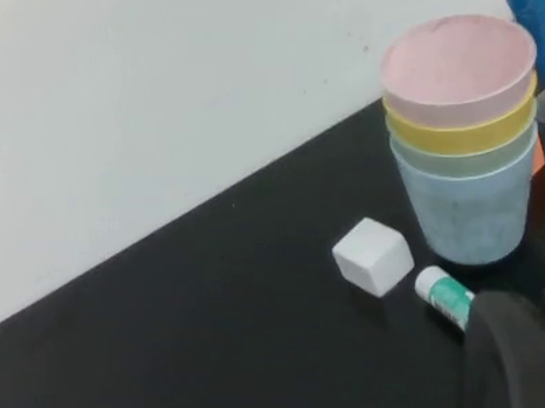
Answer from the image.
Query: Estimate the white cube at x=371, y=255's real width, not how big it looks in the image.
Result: around 4.7 centimetres
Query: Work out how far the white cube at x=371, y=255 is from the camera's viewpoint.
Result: around 51.9 centimetres
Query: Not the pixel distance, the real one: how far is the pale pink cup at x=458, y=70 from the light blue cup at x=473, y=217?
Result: around 9.4 centimetres
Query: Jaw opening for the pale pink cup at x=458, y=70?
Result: around 7.6 centimetres
